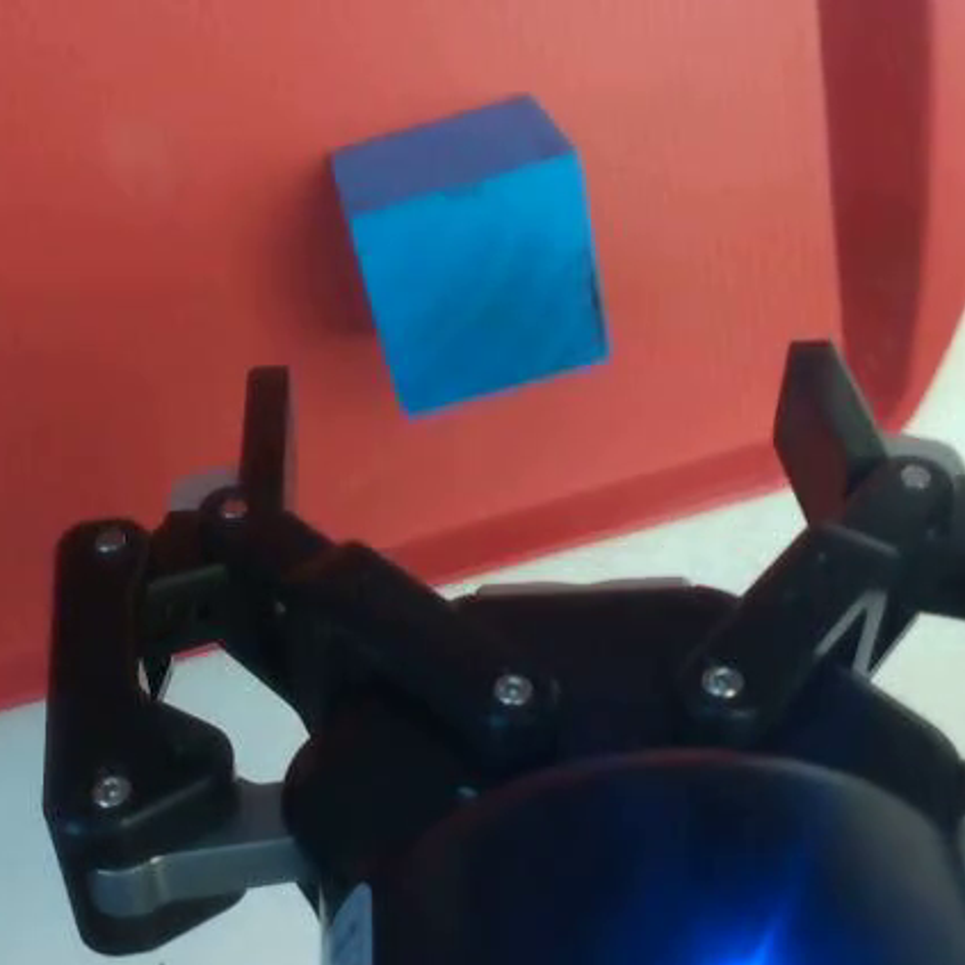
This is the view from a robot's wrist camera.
object width the block located at 473,254 (mm) ... 50
the block located at 473,254 depth estimate (mm) ... 295
